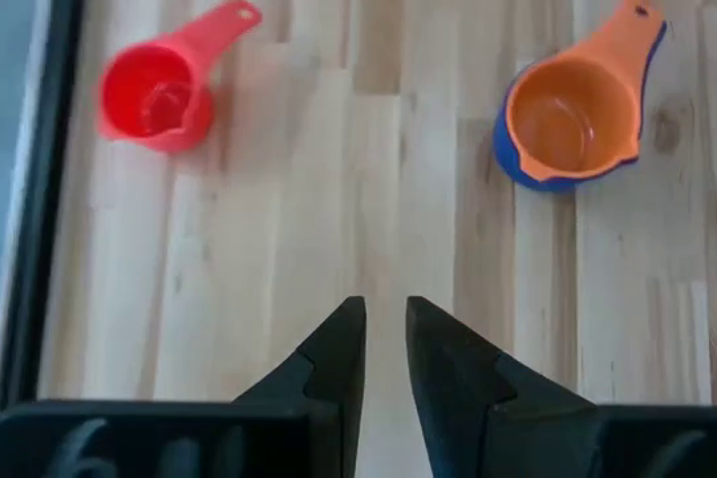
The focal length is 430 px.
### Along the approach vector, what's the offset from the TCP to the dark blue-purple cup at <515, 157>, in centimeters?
18.4 centimeters.

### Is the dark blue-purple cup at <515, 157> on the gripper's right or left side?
Right.

